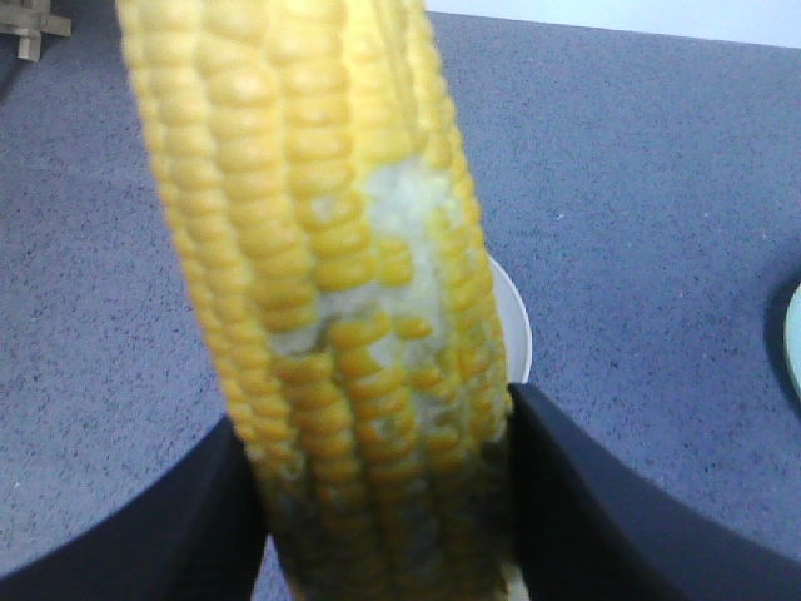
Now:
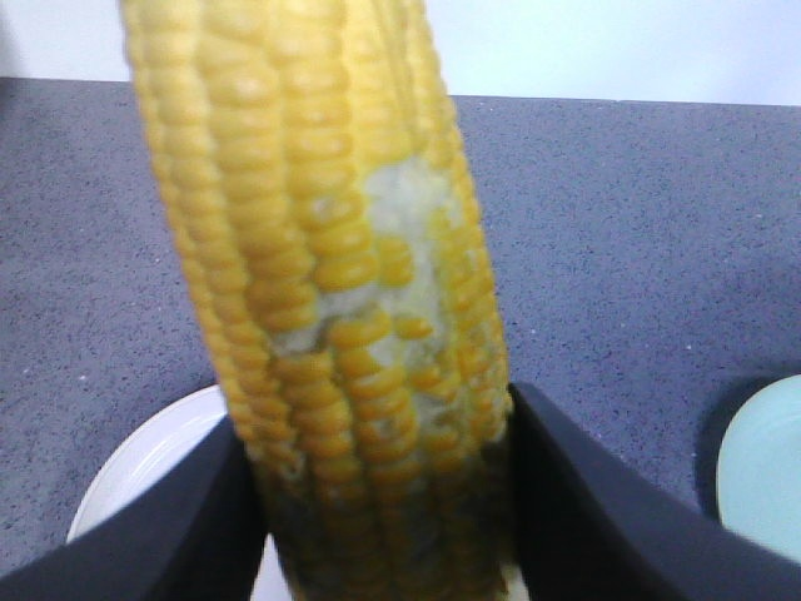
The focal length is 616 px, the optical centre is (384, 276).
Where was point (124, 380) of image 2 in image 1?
hidden
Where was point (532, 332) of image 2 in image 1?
[626, 213]
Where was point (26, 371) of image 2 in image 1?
hidden
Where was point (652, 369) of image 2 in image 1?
[732, 250]
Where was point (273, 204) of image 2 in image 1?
moved
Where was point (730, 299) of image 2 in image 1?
out of view
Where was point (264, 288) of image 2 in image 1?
moved
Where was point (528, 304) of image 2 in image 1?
[623, 192]
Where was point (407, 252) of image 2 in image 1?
moved
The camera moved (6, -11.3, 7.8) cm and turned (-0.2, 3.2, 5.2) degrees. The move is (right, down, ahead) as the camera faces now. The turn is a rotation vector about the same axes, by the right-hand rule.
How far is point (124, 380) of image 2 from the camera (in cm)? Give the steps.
In image 1: hidden, so can't triangulate
Depth by eye: about 42.7 cm
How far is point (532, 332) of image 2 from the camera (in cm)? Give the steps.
In image 1: (626, 213)
Lens distortion: small
Corrected for the turn = (626, 213) rotated by (0.2, -3.2, -5.2) degrees = (581, 192)
Parallax in y = 192 - 332 = -140 px
Pixels from centre = 192 - 276 = -84 px
Depth = (focal length * move down - pixels from centre * move ahead) / parallax = (616 * (-11.3) - (-84) * 7.8) / (-140) = (-6960.8 - (-655.2)) / (-140) = -6305.6 / (-140) = 45.0 cm
